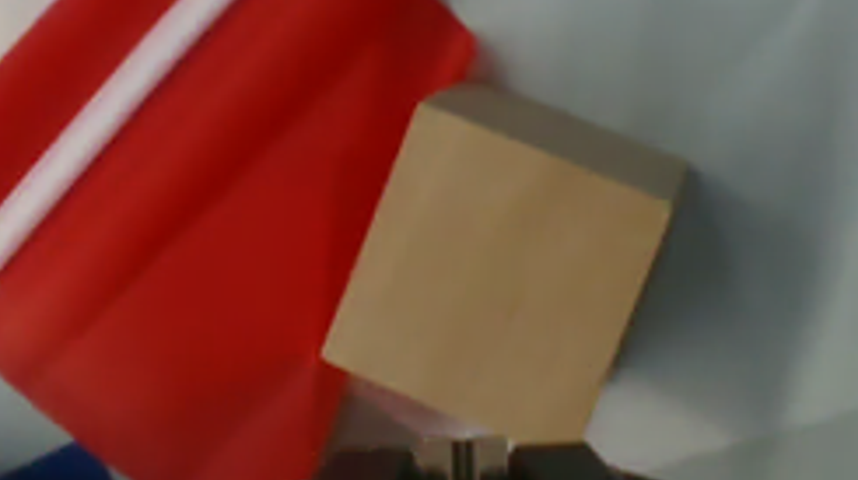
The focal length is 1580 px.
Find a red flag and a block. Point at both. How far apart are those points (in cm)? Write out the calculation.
Red flag: at (155, 320), depth ≈ 39.1 cm
Block: at (523, 222), depth ≈ 32.6 cm
Offset across the image ≈ 9.5 cm
Depth offset = 39.1 - 32.6 = 6.5 cm
Straight-line distance = sqrt(offset across the image^2 + depth offset^2) = sqrt(9.5^2 + 6.5^2) = 11.5 cm
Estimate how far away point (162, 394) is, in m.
0.392
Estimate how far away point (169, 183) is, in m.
0.392
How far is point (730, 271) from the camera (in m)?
0.379
